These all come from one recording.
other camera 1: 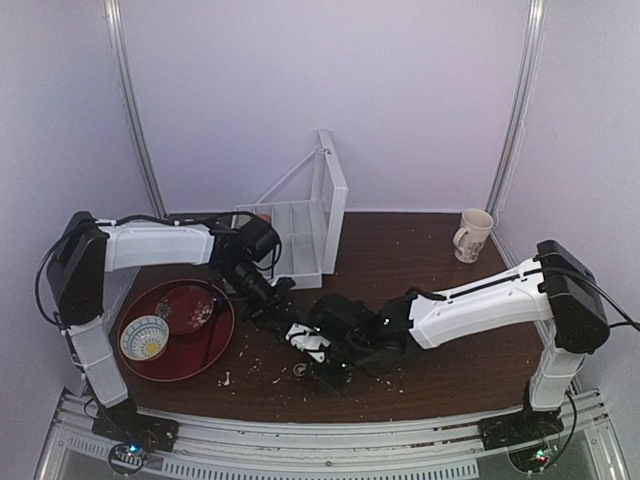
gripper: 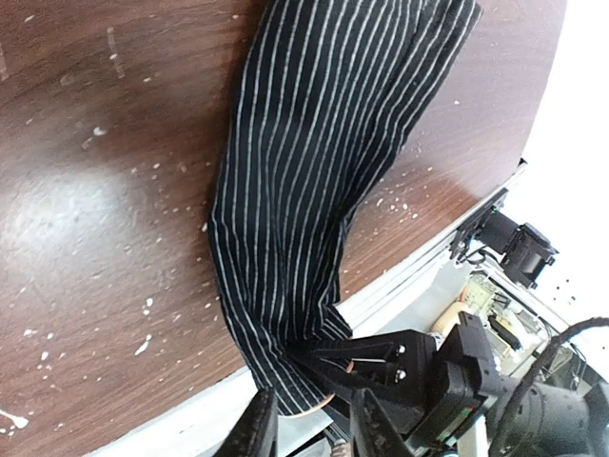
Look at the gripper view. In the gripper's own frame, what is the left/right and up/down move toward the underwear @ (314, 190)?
0.2 cm to the left, 4.0 cm up

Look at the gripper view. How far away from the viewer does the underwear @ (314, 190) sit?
16.3 cm

